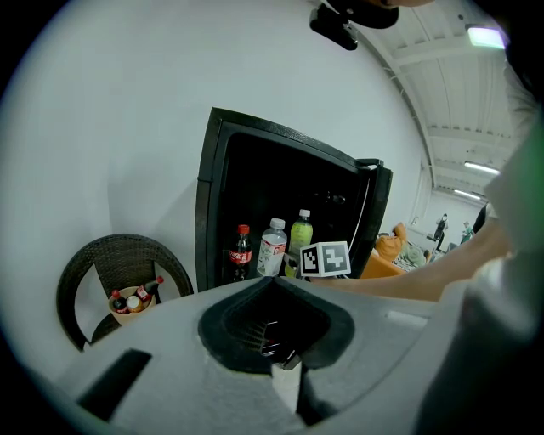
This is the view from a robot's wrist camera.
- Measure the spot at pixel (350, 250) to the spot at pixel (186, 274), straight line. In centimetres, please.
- ~59.2 centimetres
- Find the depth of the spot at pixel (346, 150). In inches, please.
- Around 29.8 inches.
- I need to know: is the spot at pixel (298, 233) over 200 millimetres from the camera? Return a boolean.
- true
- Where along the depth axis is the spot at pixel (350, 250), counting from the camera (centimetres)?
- I'd say 30.8 centimetres.
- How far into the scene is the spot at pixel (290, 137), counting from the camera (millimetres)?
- The camera is 200 millimetres from the spot at pixel (290, 137).
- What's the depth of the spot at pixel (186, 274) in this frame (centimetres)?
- Around 43.6 centimetres.
